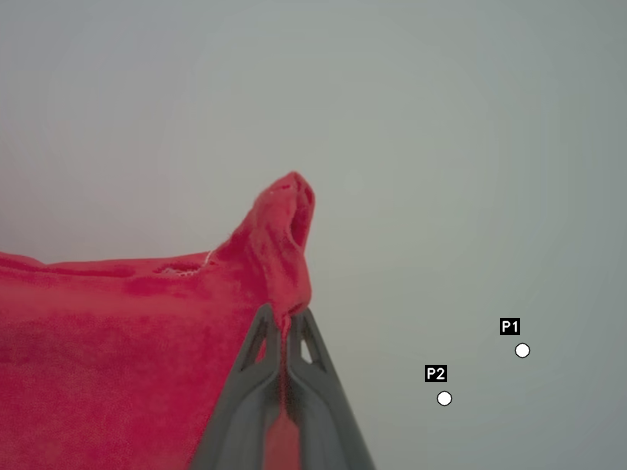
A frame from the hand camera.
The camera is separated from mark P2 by 23.6 cm.
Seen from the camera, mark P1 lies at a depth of 23.1 cm.
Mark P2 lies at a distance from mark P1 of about 5.3 cm.
